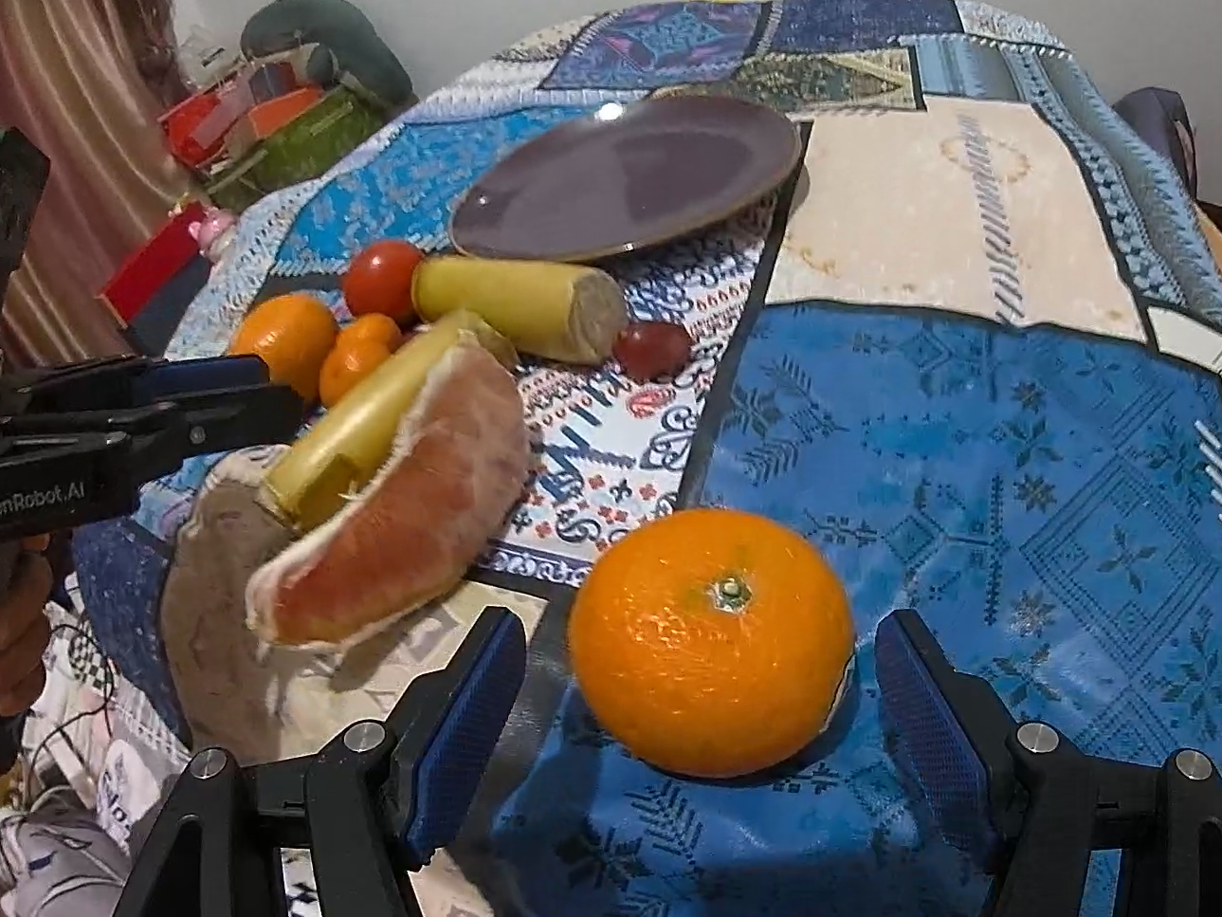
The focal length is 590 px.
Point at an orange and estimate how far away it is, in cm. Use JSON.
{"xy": [711, 635], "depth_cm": 10.9}
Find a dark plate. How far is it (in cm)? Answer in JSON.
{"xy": [627, 177], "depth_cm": 30.1}
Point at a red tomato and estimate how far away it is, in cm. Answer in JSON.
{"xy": [379, 276], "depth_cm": 24.3}
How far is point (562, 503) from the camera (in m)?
0.18
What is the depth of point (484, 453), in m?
0.17
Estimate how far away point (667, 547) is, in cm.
12.3
